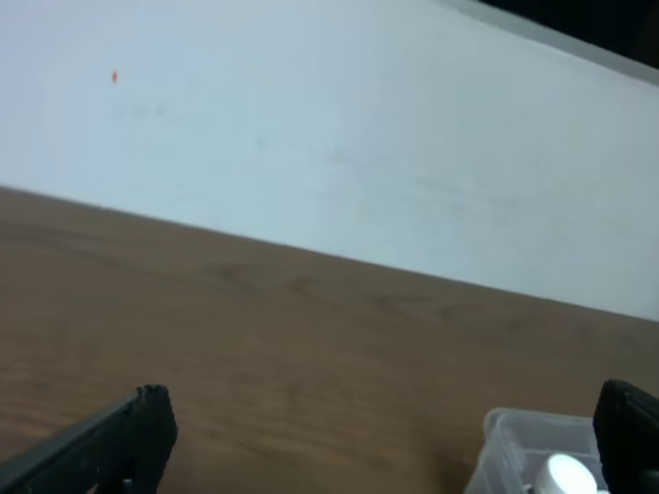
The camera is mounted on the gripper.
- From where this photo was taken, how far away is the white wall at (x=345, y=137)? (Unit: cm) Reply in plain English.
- The distance from the camera to the white wall at (x=345, y=137) is 60.6 centimeters.
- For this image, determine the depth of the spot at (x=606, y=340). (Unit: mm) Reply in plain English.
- The camera is separated from the spot at (x=606, y=340) by 657 millimeters.
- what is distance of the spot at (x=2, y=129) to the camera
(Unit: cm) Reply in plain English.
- The spot at (x=2, y=129) appears at a camera distance of 59.1 centimeters.
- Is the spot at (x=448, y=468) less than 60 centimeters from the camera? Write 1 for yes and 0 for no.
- 1
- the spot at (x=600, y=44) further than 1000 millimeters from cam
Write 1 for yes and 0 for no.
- 0
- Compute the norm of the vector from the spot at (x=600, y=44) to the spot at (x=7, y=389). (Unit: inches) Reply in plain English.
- Taking depth into account, the spot at (x=600, y=44) and the spot at (x=7, y=389) are 29.3 inches apart.
